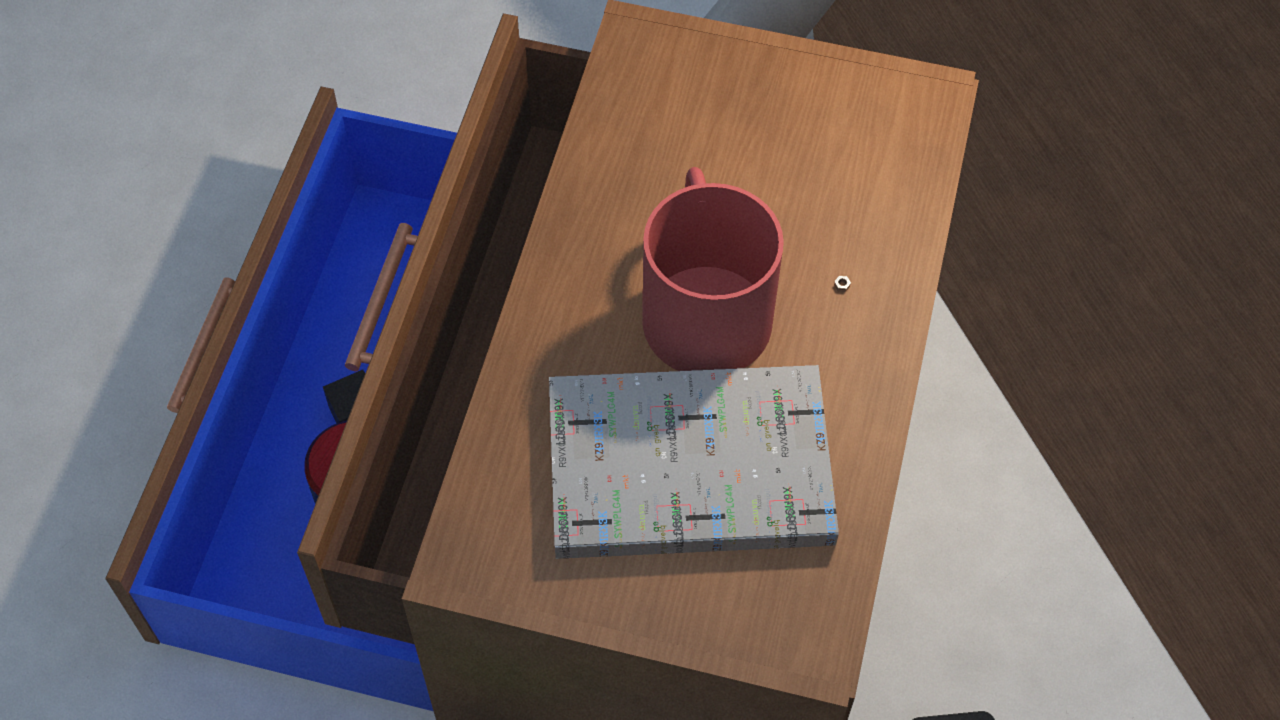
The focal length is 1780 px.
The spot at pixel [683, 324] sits 1.1 m from the camera.
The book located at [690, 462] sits 1.1 m from the camera.
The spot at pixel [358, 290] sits 1.6 m from the camera.
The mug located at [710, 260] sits 1.2 m from the camera.
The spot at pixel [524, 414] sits 1.2 m from the camera.
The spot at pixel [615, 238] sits 1.3 m from the camera.
